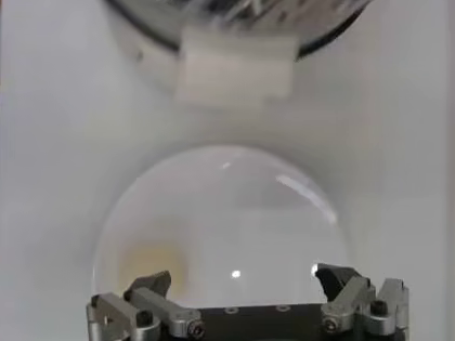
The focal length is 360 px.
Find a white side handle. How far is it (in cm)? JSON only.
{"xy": [234, 75], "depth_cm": 27.8}
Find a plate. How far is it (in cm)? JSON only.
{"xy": [223, 204], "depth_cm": 46.4}
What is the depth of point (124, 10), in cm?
27.3
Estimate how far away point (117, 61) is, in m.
0.445
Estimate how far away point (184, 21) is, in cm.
25.9
